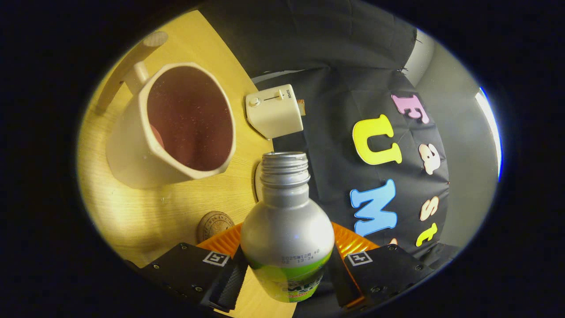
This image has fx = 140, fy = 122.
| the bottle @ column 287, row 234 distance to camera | 7.5 cm |
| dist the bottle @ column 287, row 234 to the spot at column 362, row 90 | 101.3 cm |
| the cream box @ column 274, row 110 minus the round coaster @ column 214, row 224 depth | 24.4 cm |
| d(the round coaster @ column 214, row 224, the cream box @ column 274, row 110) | 38.0 cm |
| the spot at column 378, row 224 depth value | 59.3 cm |
